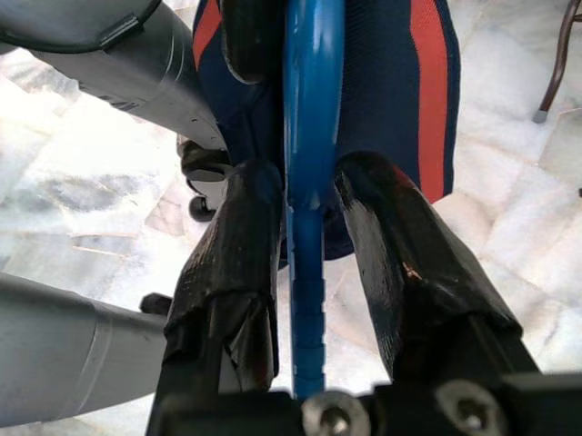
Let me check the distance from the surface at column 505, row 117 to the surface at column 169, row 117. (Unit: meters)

~0.851 meters

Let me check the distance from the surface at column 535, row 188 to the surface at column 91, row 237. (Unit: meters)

~0.996 meters

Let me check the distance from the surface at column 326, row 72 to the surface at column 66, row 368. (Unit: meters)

~0.252 meters

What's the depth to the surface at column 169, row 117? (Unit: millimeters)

325 millimeters.

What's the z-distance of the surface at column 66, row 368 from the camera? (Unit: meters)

The depth is 0.233 meters.

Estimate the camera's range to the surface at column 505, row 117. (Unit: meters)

Roughly 0.883 meters.

